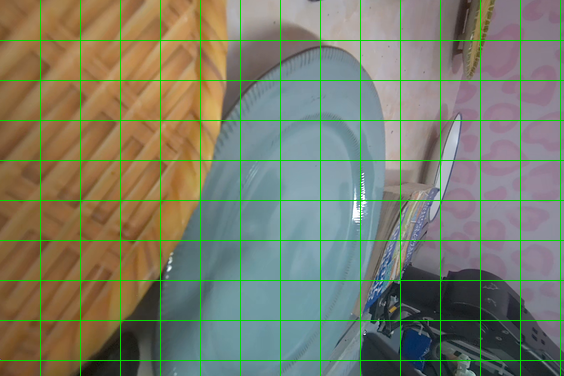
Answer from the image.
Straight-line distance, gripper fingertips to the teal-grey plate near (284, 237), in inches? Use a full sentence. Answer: The gap from the gripper tips to the teal-grey plate near (284, 237) is around 2.5 inches.
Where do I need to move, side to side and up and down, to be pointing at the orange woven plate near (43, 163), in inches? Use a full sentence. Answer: For a straight-on approach to the orange woven plate near (43, 163), shift the end effector 1.8 inches left and 2.8 inches up.
